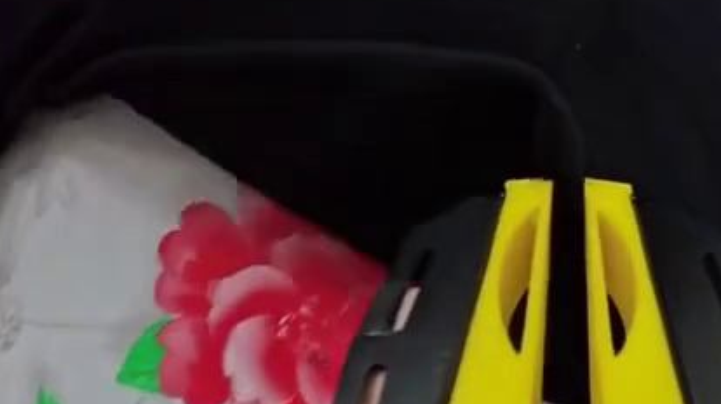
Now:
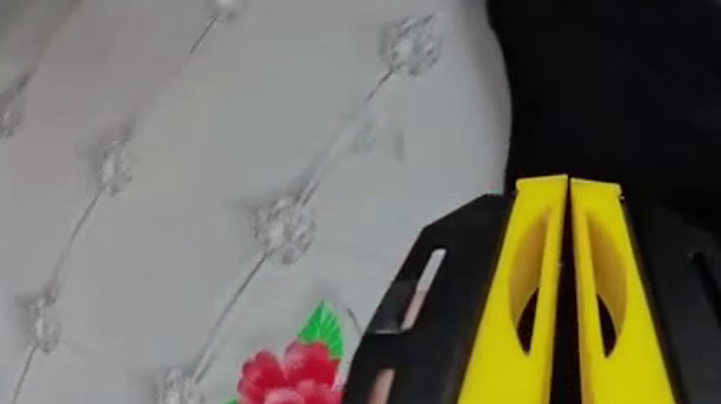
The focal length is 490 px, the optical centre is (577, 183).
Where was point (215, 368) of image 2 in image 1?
out of view
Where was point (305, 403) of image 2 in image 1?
out of view
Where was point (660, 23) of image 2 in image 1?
out of view
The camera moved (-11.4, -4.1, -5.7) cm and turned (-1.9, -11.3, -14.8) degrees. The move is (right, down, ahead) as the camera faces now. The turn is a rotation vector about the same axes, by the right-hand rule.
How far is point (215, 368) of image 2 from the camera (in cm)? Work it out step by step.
In image 1: out of view, so can't triangulate
Estimated depth ~ 23.8 cm
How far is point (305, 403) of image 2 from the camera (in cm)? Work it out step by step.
In image 1: out of view, so can't triangulate
Estimated depth ~ 24.6 cm
